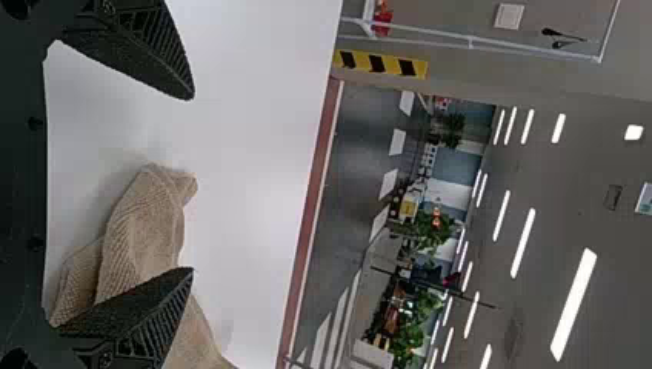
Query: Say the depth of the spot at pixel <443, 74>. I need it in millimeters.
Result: About 1944 millimeters.
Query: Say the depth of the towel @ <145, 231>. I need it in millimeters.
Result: About 247 millimeters.
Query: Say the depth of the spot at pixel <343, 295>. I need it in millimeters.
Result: About 5467 millimeters.
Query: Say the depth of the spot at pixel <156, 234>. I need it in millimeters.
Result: About 256 millimeters.
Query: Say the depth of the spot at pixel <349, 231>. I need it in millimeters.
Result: About 4912 millimeters.
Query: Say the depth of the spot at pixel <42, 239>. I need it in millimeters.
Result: About 99 millimeters.
